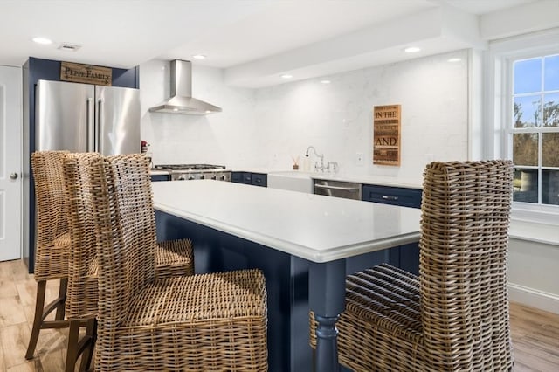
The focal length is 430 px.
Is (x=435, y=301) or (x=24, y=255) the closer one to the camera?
(x=435, y=301)

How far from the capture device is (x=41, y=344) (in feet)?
8.74

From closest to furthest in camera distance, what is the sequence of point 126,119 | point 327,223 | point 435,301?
point 435,301, point 327,223, point 126,119

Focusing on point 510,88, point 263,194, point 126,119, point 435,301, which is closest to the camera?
point 435,301

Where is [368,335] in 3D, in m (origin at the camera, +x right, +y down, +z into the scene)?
(0.28, 0.47, 1.35)

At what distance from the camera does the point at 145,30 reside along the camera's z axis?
3.34 metres

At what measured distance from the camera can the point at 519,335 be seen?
279 centimetres

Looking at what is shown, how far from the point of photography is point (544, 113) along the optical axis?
12.0 feet

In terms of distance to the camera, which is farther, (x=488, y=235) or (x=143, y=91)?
(x=143, y=91)

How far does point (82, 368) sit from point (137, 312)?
1.16 metres

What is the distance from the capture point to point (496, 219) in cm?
122

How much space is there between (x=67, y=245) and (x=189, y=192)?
0.74 m

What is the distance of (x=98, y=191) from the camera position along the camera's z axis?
1.29m

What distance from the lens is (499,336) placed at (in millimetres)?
1271

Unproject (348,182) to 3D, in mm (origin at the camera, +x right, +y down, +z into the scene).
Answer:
(697, -31, 4363)

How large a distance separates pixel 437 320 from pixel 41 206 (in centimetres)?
223

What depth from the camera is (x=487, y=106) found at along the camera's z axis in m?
3.94

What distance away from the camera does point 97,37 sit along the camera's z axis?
11.5 feet

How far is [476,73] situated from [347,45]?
4.08ft

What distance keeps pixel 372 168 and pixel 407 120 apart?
678 mm

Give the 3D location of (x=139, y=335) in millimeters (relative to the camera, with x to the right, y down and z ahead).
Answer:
(-412, 441, 1263)

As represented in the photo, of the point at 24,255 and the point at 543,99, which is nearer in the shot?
the point at 543,99

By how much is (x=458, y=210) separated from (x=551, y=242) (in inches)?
101
